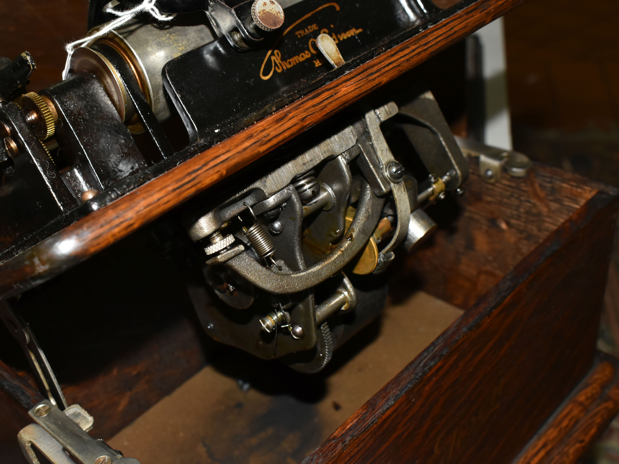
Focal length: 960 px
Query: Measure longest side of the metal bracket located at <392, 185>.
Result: approx. 8.8 cm
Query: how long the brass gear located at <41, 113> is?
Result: approx. 2.6 cm
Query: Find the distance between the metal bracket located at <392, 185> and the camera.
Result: approx. 55.4 cm
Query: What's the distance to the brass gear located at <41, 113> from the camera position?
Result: approx. 50.9 cm
